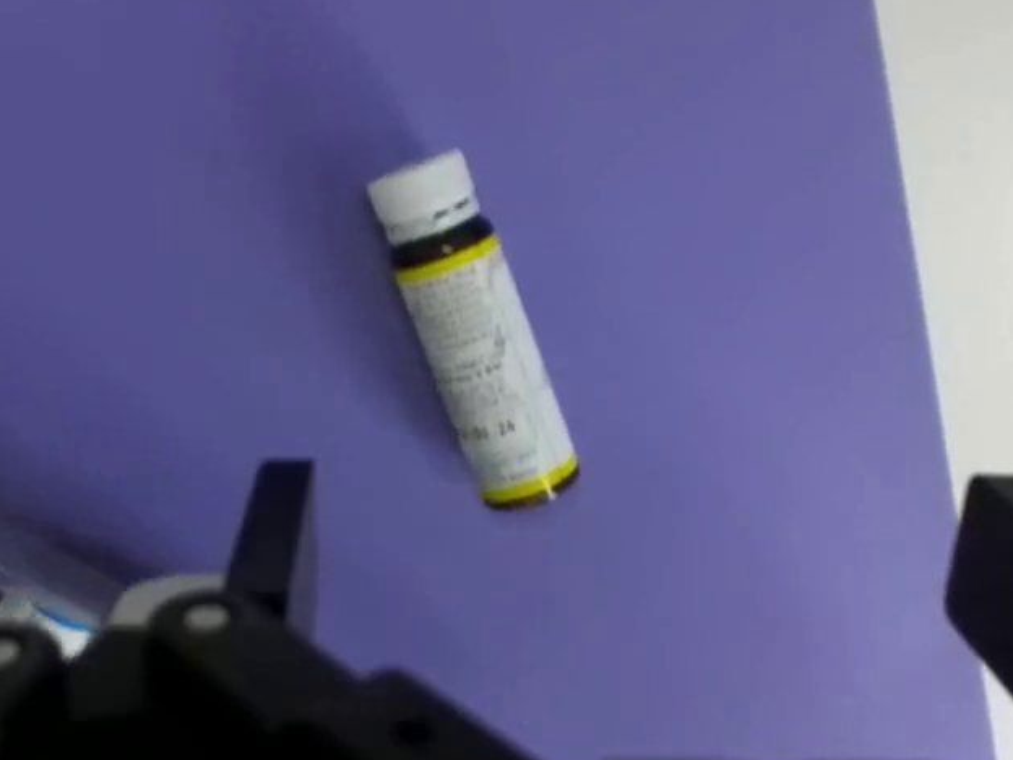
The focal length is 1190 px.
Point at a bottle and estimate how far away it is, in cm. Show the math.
Pixel: (458, 291)
Endpoints: (412, 167), (538, 503)
Span in pixels = √((538 − 412)² + (503 − 167)²) = 359 px
Real span ≈ 7.8 cm
Depth = focal length × real span / span in pixels = 1190 × 7.8 / 359 = 25.9 cm
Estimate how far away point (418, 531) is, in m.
0.291
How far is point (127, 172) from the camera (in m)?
0.269
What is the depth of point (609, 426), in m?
0.285
